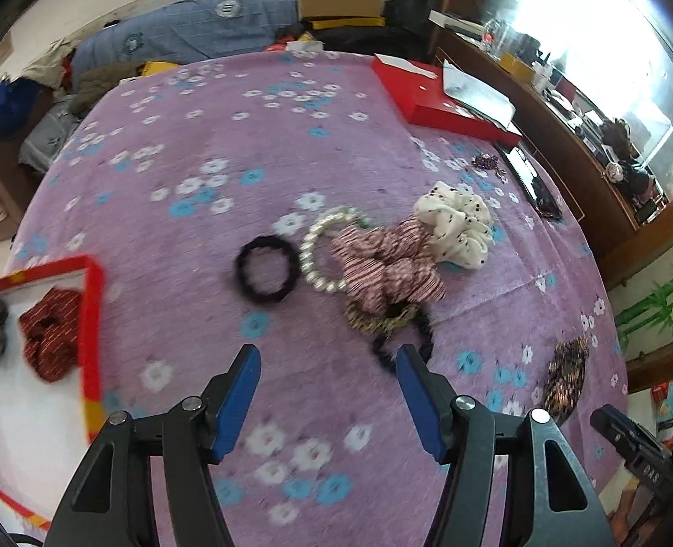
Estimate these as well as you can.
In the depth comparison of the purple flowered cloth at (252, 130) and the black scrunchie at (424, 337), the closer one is the black scrunchie.
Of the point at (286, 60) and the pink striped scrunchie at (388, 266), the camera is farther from the point at (286, 60).
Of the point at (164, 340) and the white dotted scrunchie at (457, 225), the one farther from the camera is the white dotted scrunchie at (457, 225).
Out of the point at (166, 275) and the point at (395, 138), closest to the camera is the point at (166, 275).
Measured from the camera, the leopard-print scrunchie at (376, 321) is 19.5 cm away.
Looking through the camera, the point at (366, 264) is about 19.1 cm away.
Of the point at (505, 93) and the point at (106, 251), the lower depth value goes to the point at (106, 251).
